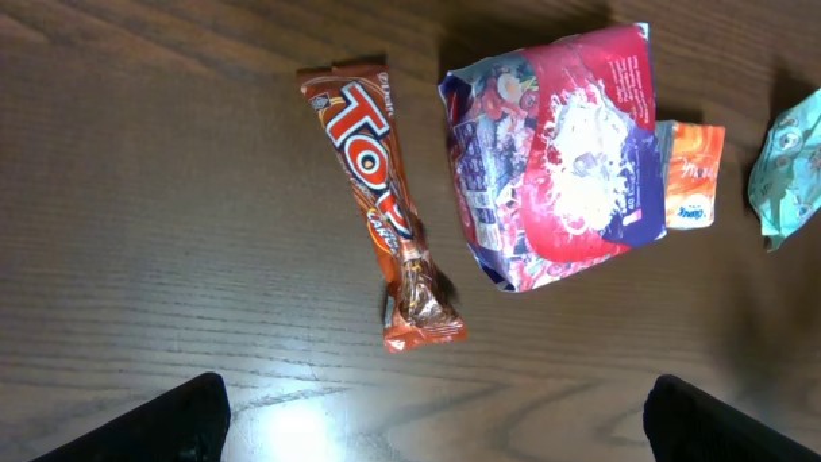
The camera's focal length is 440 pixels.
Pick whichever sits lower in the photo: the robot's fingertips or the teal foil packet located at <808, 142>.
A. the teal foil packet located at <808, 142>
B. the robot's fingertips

B. the robot's fingertips

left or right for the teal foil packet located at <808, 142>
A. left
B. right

B. right

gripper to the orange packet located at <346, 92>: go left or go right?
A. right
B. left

B. left

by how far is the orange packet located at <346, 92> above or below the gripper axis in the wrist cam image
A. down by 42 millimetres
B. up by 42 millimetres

B. up by 42 millimetres

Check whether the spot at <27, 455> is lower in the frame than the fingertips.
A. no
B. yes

B. yes

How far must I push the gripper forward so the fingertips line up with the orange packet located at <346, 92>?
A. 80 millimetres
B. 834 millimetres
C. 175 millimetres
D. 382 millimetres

C. 175 millimetres

